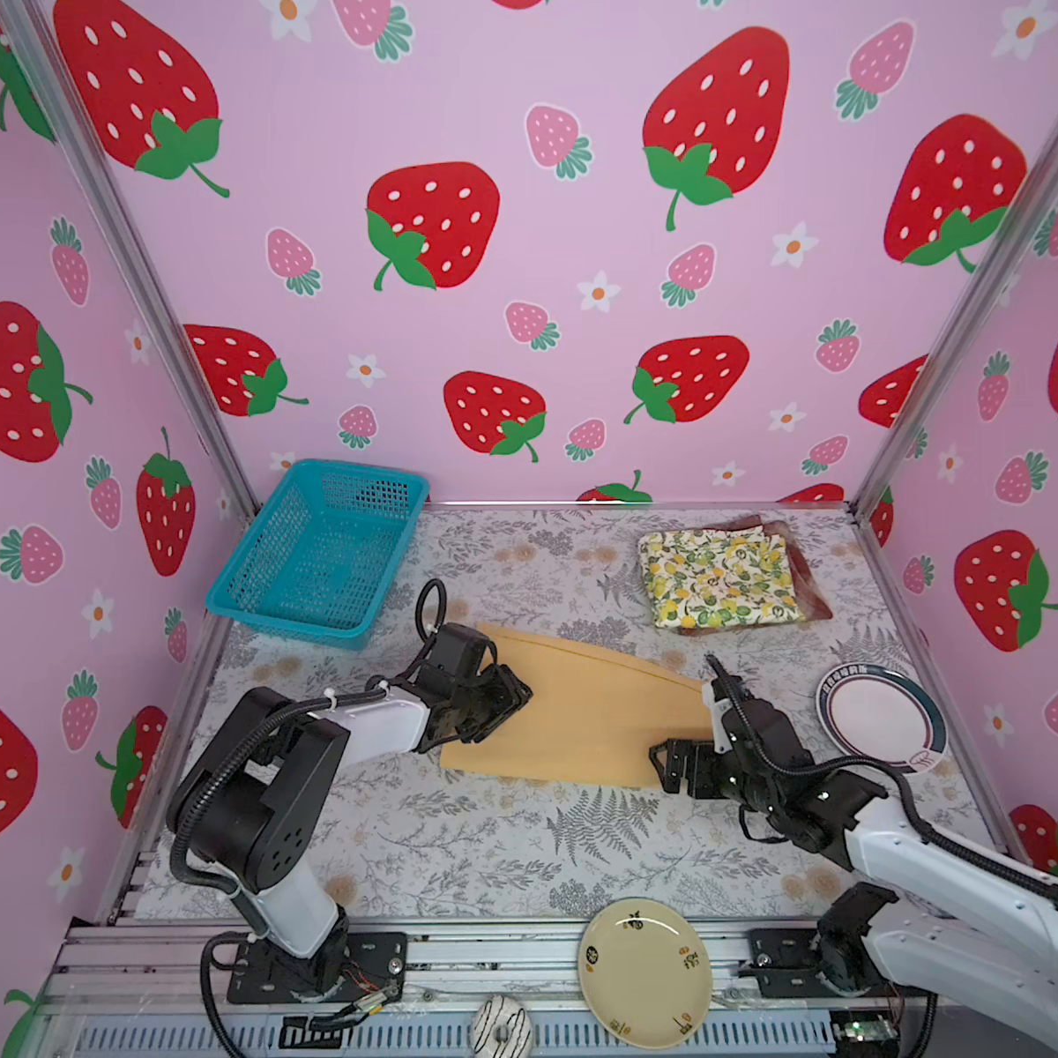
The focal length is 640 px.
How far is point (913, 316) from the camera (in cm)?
98.7
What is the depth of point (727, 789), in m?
0.741
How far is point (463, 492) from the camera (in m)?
1.237
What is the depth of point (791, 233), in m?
0.896
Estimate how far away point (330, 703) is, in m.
0.547
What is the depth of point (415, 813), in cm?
87.2
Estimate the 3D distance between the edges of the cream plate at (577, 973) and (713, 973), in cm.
15.7
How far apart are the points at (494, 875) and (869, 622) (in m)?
0.732
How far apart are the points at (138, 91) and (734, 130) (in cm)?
71.6
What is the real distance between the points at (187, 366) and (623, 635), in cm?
81.4
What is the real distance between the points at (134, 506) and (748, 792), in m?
0.893
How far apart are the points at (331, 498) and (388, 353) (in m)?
0.303
